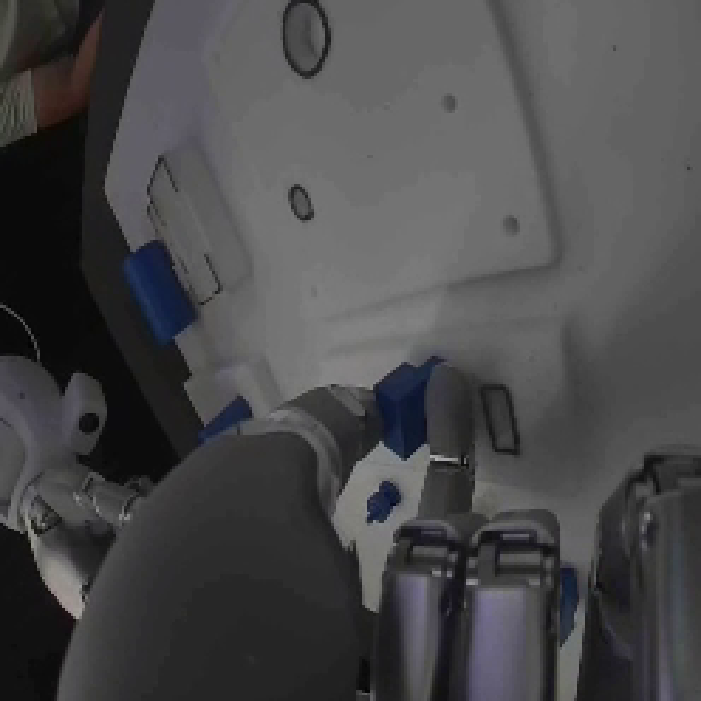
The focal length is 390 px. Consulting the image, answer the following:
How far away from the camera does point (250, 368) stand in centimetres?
23.5

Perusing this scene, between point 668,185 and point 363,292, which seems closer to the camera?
point 668,185

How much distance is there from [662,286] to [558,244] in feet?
0.098

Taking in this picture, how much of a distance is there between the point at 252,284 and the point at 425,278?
11.8cm

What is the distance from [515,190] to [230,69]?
120 millimetres

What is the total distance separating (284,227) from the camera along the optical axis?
16.4 centimetres

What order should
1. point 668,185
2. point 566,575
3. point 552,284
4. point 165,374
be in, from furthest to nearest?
point 165,374 → point 566,575 → point 552,284 → point 668,185

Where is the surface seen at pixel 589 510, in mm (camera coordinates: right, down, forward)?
(89, 43, 119)

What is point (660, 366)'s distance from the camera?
0.288 ft

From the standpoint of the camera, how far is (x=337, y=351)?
0.597ft

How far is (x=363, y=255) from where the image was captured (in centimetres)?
14.1

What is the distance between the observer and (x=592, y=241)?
0.303ft

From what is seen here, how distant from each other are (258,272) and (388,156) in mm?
108

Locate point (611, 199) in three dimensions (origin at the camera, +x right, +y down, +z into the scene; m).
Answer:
(0.065, -0.035, 0.085)

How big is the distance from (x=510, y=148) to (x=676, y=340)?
6.0 cm

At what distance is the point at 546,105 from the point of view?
88 mm

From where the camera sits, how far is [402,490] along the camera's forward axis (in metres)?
0.196

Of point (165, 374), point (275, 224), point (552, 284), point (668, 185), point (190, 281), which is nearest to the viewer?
point (668, 185)

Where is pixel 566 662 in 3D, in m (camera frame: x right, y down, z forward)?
(0.118, 0.126, 0.152)

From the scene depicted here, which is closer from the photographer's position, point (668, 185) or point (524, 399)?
point (668, 185)

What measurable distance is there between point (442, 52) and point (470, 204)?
3.5cm

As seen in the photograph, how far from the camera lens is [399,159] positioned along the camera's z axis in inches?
4.54

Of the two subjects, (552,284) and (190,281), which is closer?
(552,284)
